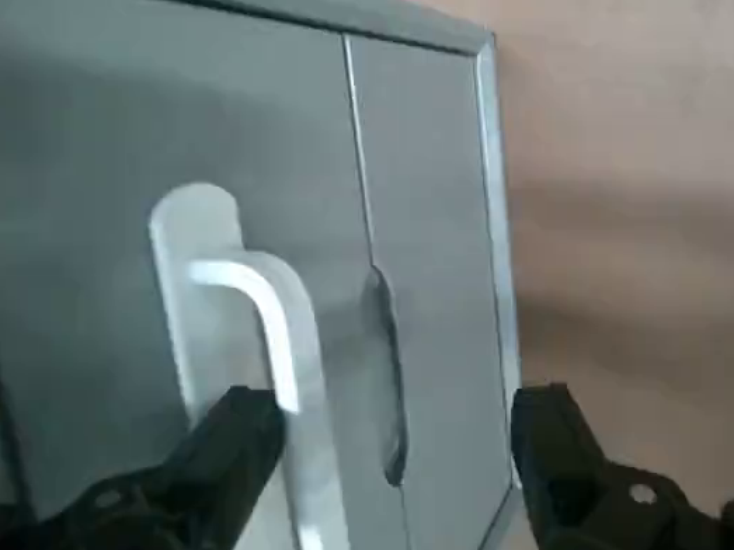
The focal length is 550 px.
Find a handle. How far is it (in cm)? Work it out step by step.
Pixel: (205, 270)
Edge pixels: (179, 387), (321, 359)
Size in the image = sqrt((321 - 179)**2 + (387 - 359)**2) = 145 px
True size ~ 4.0 cm
Distance from the camera = focal length * true size / size in the image = 550 * 4.0 / 145 = 15.2 cm
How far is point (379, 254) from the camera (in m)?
0.245
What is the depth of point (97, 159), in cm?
12.8
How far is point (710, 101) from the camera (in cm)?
31.6
